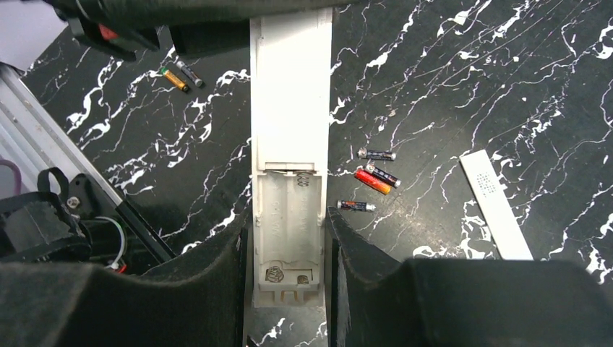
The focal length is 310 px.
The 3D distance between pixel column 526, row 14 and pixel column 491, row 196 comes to 0.22 m.
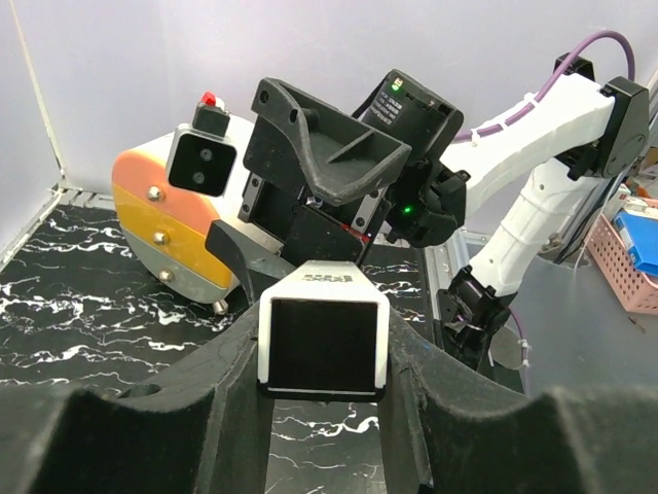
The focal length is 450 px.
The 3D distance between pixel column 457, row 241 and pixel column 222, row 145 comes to 0.70 m.
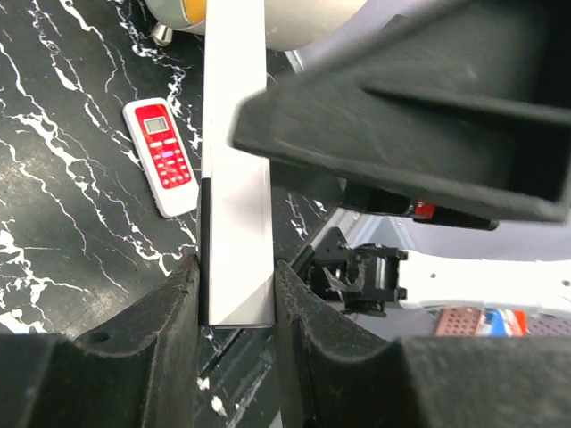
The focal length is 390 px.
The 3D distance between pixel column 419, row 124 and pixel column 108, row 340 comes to 0.09 m.
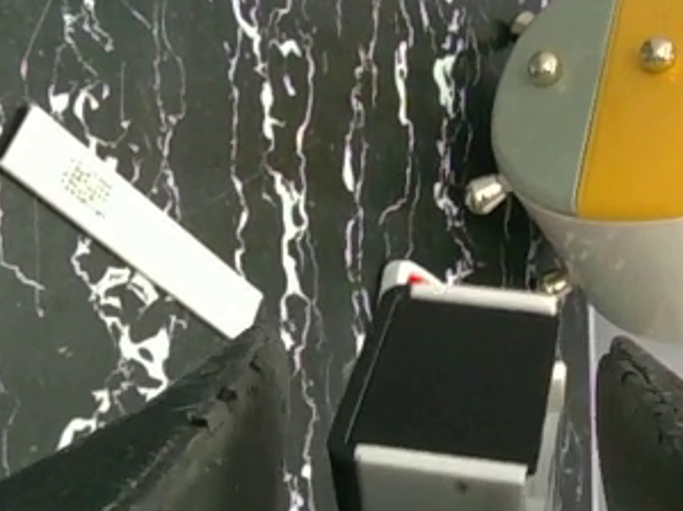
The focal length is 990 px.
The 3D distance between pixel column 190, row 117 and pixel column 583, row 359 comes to 0.48 m.
